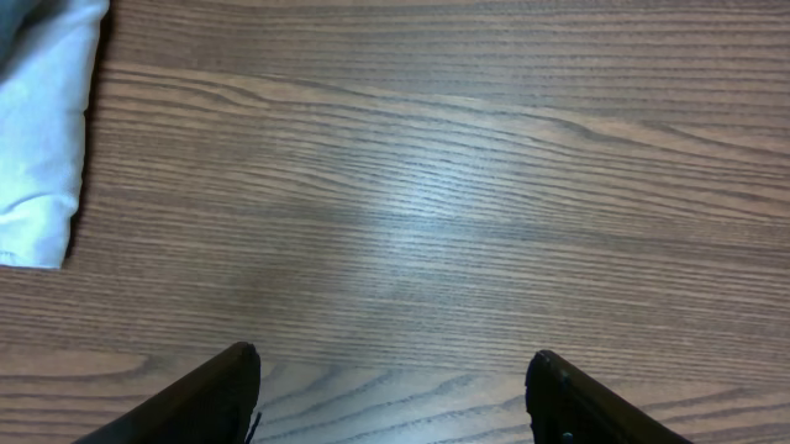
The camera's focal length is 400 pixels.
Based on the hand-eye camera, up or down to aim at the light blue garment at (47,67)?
up
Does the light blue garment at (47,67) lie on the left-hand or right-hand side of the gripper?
left
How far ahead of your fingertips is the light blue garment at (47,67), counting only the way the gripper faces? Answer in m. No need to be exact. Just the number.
0.13
